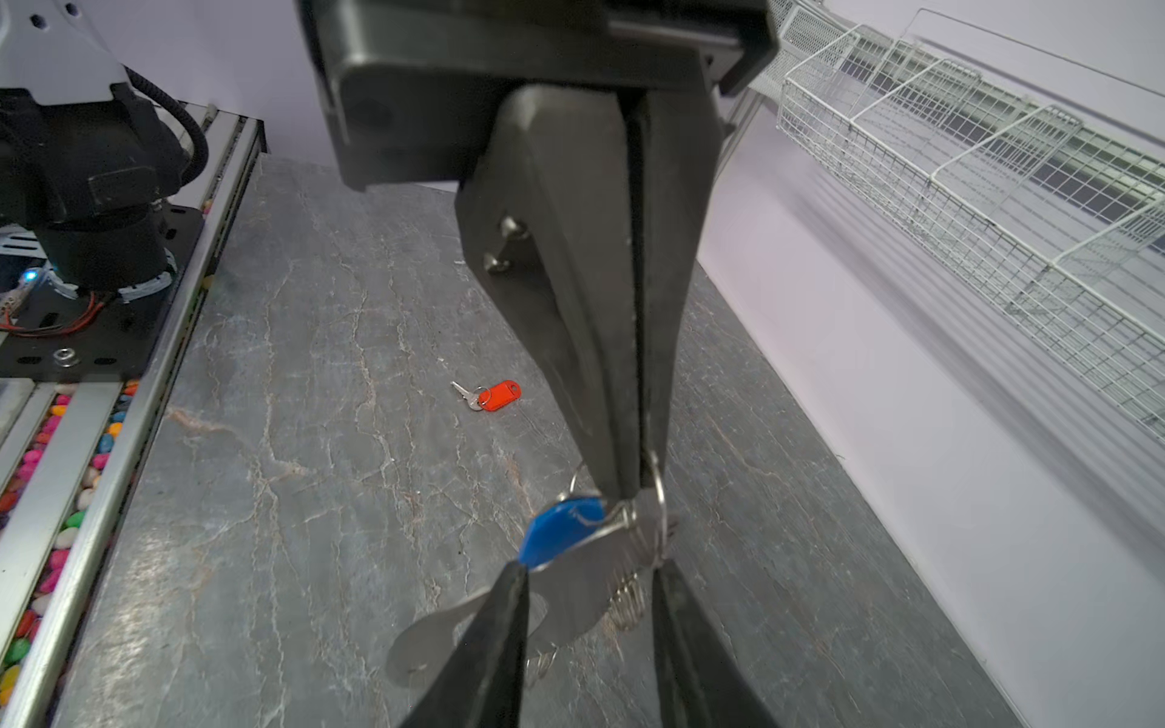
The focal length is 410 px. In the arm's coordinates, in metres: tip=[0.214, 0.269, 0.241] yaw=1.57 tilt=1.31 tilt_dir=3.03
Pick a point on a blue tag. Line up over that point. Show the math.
Blue tag: at (568, 522)
Spot straight below the gripper: (439, 727)
Offset right in the picture ~ -0.002 m
Offset up in the picture ~ 0.016 m
Picture right, in the arm's axes = (cos(yaw), sin(yaw)) = (cos(1.57), sin(1.57)) = (0.001, 1.000)
Picture up, in the arm's axes = (-sin(yaw), cos(yaw)) = (-1.000, 0.001)
Move = offset right * picture right + offset up * picture up = -0.002 * (0.001, 1.000) + 0.016 * (-1.000, 0.001) = (-0.016, -0.002) m
Goal = tip + move = (0.214, 0.269) + (-0.016, -0.002) = (0.198, 0.267) m
Length of the move = sqrt((-0.016)**2 + (-0.002)**2) = 0.016 m
Lined up before the move (within 0.02 m)? 0.016 < 0.02, so yes
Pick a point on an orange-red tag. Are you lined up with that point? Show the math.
Orange-red tag: at (503, 392)
Spot straight below the gripper: (439, 727)
Offset right in the picture ~ 0.004 m
Offset up in the picture ~ 0.241 m
Picture right, in the arm's axes = (cos(yaw), sin(yaw)) = (cos(1.57), sin(1.57)) = (0.001, 1.000)
Picture up, in the arm's axes = (-sin(yaw), cos(yaw)) = (-1.000, 0.001)
Move = offset right * picture right + offset up * picture up = 0.004 * (0.001, 1.000) + 0.241 * (-1.000, 0.001) = (-0.241, 0.004) m
Goal = tip + move = (0.214, 0.269) + (-0.241, 0.004) = (-0.027, 0.273) m
Length of the move = sqrt((-0.241)**2 + 0.004**2) = 0.241 m
Lined up (within 0.02 m)? 0.241 >= 0.02, so no
